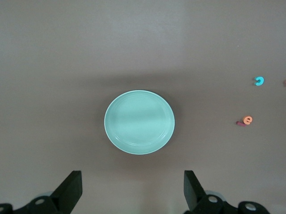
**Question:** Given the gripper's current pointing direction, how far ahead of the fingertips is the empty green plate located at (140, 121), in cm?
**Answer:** Roughly 34.1 cm.

